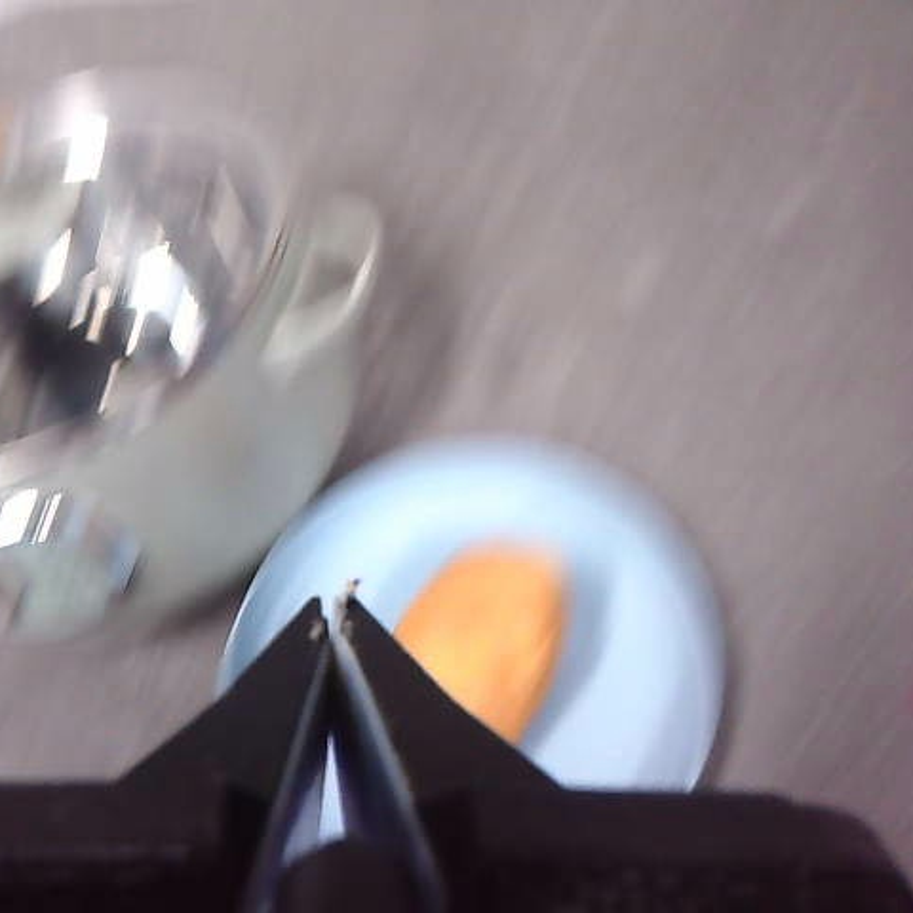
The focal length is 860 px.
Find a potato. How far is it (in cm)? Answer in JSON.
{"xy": [491, 628], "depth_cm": 31.7}
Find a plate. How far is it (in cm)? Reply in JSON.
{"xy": [641, 628], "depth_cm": 35.8}
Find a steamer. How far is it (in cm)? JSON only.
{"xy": [90, 362], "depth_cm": 49.5}
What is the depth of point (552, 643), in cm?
32.1
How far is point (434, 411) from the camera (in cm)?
46.6
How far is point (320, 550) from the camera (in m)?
0.412
